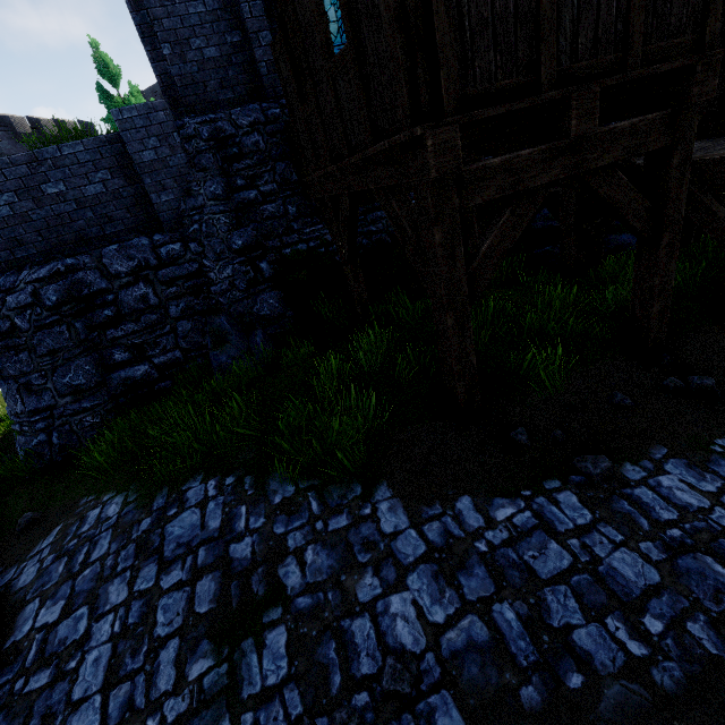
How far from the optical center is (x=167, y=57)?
7.61 metres

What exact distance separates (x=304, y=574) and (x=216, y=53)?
10.1 metres

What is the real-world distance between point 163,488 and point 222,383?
212 centimetres

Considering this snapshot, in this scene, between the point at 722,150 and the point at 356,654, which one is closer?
the point at 356,654

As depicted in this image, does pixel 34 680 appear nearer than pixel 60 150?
Yes

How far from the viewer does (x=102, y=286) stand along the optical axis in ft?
24.1

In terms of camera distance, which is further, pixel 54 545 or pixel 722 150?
pixel 722 150

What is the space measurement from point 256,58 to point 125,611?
985cm

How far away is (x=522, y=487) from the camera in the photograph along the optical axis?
351 cm

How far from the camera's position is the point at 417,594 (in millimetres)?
2848

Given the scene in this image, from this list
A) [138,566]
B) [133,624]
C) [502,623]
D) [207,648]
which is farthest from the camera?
[138,566]

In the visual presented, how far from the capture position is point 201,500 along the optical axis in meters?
4.09

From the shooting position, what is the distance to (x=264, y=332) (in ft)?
27.8

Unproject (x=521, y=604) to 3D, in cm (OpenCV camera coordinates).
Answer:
(118, 179, 269)

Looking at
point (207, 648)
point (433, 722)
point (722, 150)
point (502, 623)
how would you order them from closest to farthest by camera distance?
1. point (433, 722)
2. point (502, 623)
3. point (207, 648)
4. point (722, 150)

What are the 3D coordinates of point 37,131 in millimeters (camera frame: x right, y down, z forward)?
(-28356, -20141, 31672)

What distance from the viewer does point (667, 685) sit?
2.21 meters

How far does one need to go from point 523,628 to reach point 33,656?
13.8 feet

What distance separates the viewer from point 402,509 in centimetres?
347

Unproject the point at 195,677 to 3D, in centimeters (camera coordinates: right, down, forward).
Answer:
(-128, 241, 277)

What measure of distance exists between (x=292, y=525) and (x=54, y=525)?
12.7 feet

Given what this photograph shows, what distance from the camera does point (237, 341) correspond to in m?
7.52

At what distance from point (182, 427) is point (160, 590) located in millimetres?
2811
